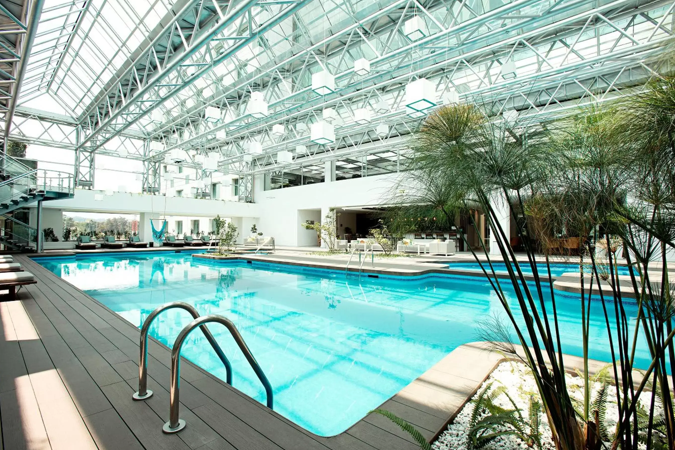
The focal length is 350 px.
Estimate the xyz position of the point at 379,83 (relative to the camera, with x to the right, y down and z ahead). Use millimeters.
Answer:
(1309, -4462, 11040)

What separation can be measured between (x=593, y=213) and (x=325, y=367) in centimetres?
301

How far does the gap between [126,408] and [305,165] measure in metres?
20.1

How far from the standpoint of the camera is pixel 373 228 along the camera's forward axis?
62.9ft

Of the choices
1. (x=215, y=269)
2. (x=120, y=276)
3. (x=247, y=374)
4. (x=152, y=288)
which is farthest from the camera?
(x=215, y=269)

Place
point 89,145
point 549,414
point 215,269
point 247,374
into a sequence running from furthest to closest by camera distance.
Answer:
point 89,145 > point 215,269 > point 247,374 > point 549,414

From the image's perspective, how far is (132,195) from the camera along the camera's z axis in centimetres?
1893

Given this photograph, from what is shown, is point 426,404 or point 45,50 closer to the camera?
point 426,404

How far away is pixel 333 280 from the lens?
9.64 metres

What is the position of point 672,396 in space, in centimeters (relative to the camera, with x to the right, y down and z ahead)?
(210, 108, 221)

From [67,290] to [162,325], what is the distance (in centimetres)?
255

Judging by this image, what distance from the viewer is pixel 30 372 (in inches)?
100

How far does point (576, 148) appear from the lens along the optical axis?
1.53 meters

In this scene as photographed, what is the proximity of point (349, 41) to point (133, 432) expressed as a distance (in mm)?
9676

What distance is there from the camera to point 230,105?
15433 millimetres

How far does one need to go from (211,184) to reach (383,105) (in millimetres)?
14775

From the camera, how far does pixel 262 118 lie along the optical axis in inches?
559

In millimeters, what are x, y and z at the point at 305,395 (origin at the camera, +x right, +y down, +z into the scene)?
(-296, 1560, 3181)

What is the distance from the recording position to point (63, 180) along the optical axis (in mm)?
13517

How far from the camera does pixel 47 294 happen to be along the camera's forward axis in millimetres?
5696

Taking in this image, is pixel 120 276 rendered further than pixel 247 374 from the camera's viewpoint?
Yes

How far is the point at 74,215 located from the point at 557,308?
21.9 m

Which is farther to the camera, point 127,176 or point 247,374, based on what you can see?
point 127,176
